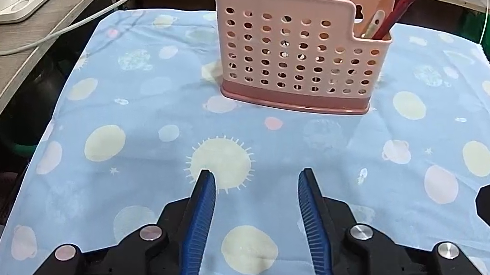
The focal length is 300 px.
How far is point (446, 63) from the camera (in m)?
0.424
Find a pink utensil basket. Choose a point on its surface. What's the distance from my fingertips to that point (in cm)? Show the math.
Where the fingertips would meet: pixel (255, 176), depth ≈ 13.1 cm
Pink utensil basket: pixel (293, 49), depth ≈ 29.4 cm
Forward = object depth − fingertip depth = 29.4 − 13.1 = 16.3 cm
Right of the fingertips ≈ 3.9 cm
Down from the fingertips ≈ -8.6 cm
Total distance = √(forward² + right² + down²) = √(16.3² + 3.9² + (-8.6)²) = 18.8 cm
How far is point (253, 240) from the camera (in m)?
0.237
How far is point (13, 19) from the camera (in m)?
0.380
